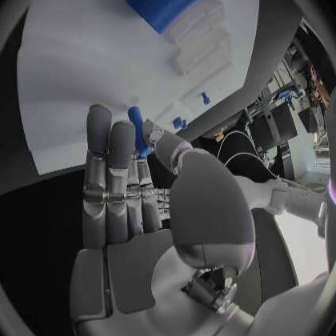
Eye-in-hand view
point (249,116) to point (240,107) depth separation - 42 centimeters
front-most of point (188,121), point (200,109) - point (200,109)
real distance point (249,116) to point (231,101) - 85 centimeters
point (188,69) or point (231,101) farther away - point (231,101)
